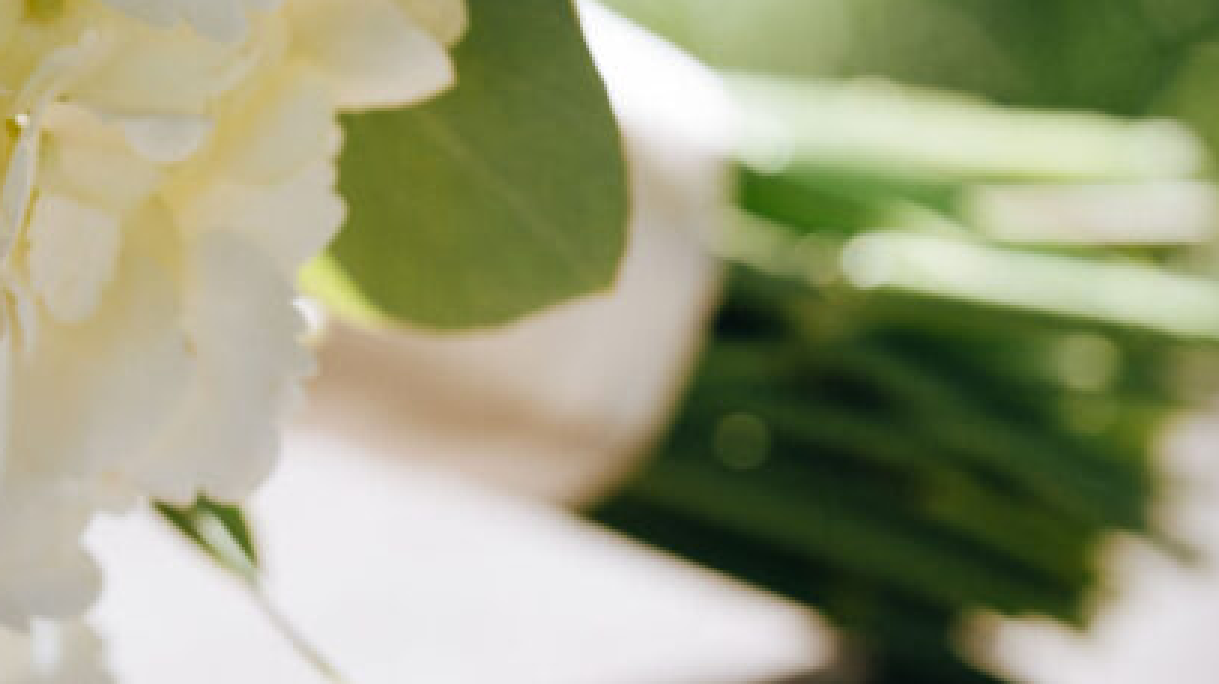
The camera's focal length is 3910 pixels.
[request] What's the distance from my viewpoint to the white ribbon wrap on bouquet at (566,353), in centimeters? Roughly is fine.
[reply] 35 cm.
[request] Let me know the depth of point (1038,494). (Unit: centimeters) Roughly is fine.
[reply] 39 cm.
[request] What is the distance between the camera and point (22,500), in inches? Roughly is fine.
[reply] 9 in.
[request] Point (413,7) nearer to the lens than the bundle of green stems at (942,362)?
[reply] Yes.
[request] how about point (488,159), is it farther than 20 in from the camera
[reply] No.
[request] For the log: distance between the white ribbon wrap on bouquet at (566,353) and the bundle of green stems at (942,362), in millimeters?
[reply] 53 mm.
